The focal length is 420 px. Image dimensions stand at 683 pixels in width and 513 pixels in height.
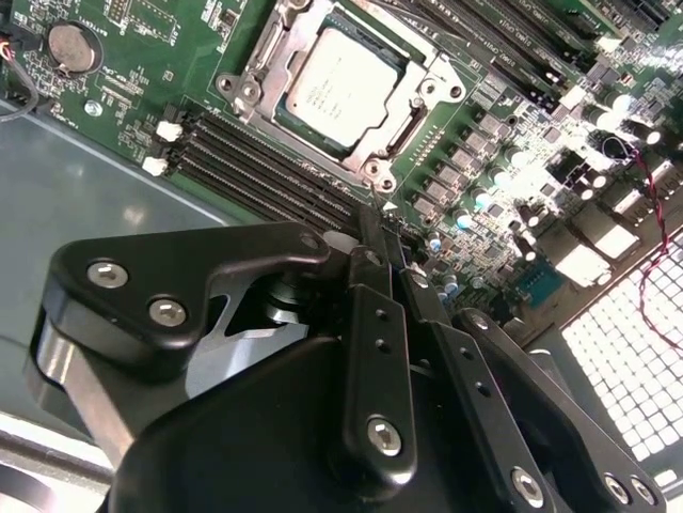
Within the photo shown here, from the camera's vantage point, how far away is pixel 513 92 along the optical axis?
0.650ft

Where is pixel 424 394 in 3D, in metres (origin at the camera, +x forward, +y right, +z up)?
(0.086, 0.017, -0.029)

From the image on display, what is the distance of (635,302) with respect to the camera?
0.195 m

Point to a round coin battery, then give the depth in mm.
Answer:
[72, 44], 189 mm

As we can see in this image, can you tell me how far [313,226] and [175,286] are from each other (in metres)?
0.161

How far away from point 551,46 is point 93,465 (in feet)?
0.748

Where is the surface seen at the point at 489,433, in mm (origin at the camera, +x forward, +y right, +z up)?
(71, 25, -30)

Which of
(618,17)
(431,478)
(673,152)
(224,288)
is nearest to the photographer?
(431,478)

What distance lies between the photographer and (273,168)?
221 millimetres

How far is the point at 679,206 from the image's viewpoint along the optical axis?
19.8 cm

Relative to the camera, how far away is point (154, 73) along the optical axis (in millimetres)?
200

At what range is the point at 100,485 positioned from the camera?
0.374 feet

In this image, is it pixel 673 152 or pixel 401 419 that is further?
pixel 673 152

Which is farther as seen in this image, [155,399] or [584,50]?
[584,50]

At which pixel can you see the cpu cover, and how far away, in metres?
(427, 92), 0.195 metres

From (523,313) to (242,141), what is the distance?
18.7 cm

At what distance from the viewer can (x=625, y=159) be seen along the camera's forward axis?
0.638ft

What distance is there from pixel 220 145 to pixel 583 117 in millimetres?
180

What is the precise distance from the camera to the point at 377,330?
0.288 ft
